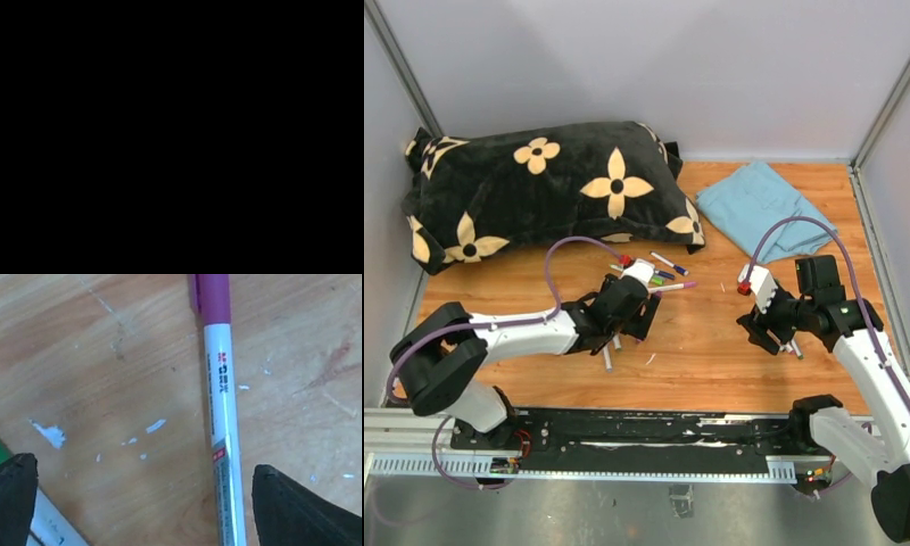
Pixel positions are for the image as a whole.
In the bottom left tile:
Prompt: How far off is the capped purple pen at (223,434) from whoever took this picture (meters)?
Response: approx. 0.176 m

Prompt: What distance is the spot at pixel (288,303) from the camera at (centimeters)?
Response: approx. 18.5 cm

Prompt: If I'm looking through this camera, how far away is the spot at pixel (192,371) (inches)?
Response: approx. 7.3 in

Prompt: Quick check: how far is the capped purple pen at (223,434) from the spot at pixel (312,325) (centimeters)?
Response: approx. 5.6 cm

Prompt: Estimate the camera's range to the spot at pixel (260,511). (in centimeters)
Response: approx. 13.9 cm

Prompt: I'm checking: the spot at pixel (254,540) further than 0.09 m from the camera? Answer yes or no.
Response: yes

